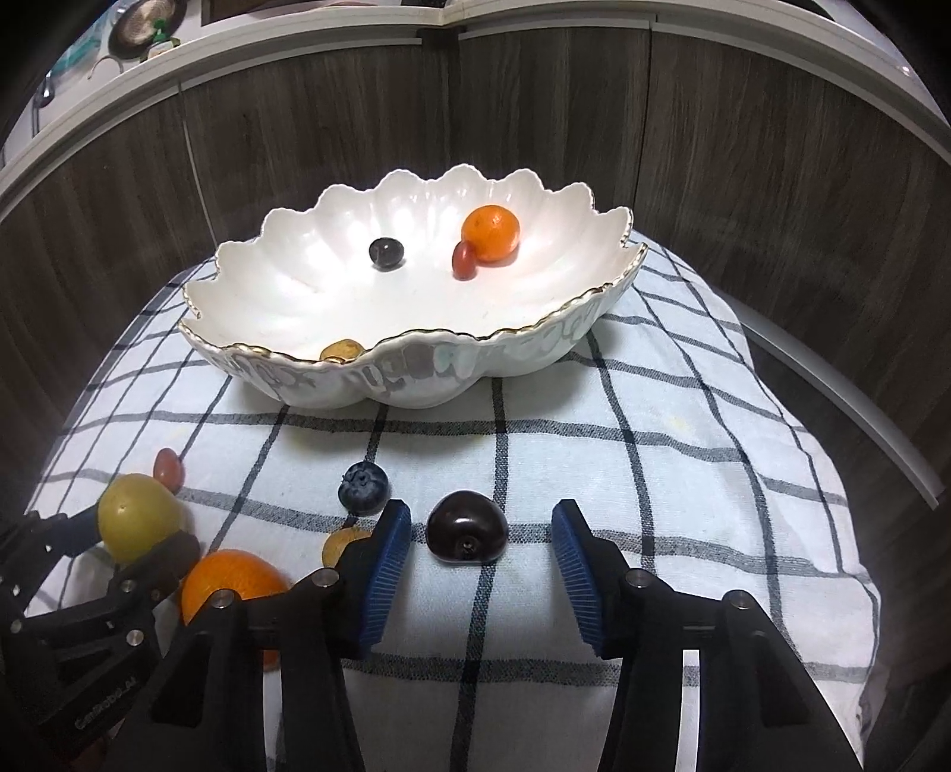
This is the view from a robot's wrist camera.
Prompt: Could you tell me the width of the dark cherry at 467,529? Measure in millimetres. Tell me briefly.
Response: 28 mm

Prompt: The dark cherry at 467,529 is how far from the camera? Measure in millimetres. Tell me briefly.
Response: 117 mm from the camera.

Prompt: which of the red oval fruit at 463,256 and the blueberry at 364,489 does the camera see from farther away
Answer in a sentence.
Response: The red oval fruit is further.

